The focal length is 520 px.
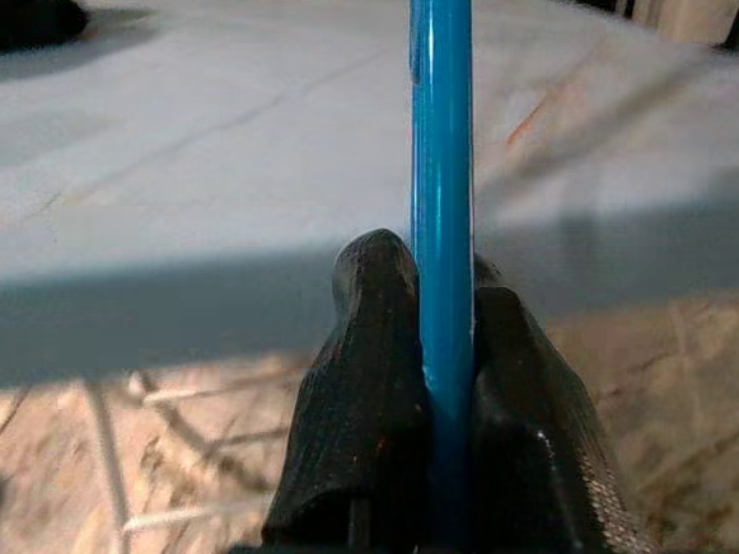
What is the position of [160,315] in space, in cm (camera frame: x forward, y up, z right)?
(14.4, -1.1, -5.7)

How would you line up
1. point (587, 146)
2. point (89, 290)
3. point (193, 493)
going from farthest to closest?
point (193, 493), point (587, 146), point (89, 290)

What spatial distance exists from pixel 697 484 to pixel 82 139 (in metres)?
0.99

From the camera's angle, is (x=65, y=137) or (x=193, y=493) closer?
(x=65, y=137)

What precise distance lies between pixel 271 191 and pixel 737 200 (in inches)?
5.83

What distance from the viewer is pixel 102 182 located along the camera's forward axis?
18.0 centimetres

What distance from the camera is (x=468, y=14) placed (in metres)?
0.07

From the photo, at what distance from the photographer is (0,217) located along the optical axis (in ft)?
0.53

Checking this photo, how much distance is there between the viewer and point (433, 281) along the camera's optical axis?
0.216 ft

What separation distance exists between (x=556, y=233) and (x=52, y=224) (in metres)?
0.15

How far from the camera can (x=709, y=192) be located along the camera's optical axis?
0.16 metres

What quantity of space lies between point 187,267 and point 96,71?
0.753ft

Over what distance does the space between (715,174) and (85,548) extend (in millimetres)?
986

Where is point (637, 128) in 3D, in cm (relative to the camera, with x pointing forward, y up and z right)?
(20.6, 6.1, 11.0)

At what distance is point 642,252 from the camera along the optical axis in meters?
0.16

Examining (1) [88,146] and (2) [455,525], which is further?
(1) [88,146]

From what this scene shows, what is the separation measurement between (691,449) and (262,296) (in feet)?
3.26

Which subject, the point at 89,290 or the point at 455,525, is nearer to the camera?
the point at 455,525

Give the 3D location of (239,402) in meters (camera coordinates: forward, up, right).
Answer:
(1.044, -0.249, -0.257)

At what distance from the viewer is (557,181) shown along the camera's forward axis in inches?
6.68

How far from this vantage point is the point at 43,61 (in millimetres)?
327

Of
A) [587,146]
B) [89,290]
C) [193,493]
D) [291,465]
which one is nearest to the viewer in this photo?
[291,465]

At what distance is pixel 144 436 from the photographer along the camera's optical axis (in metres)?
1.00
